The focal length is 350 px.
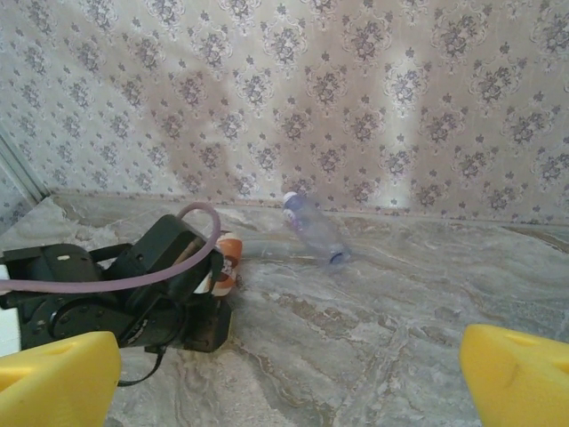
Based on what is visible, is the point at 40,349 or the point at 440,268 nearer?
the point at 40,349

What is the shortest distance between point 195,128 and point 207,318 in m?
0.37

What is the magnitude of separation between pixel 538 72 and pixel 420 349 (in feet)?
1.29

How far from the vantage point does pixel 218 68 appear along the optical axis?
0.55 meters

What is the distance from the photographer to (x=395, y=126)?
544 millimetres

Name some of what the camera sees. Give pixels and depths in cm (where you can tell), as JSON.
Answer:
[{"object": "patterned wall", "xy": [356, 89], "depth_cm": 52.1}, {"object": "clear bottle", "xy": [313, 233]}]

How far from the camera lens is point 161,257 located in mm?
296

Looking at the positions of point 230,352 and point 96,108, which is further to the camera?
point 96,108

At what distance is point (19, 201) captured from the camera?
2.688 ft

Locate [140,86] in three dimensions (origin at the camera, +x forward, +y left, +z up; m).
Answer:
(0.603, 0.255, 0.222)

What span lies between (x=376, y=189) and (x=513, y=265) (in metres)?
0.24

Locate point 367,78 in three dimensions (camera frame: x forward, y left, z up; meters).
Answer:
(0.507, -0.120, 0.198)

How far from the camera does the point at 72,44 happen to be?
582 millimetres

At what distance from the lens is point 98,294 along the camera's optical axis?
25.7cm

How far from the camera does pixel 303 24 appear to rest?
0.48m

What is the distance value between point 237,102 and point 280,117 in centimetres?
7.6

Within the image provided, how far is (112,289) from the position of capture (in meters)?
0.26

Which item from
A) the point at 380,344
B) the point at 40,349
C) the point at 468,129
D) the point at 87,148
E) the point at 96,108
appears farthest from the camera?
the point at 87,148
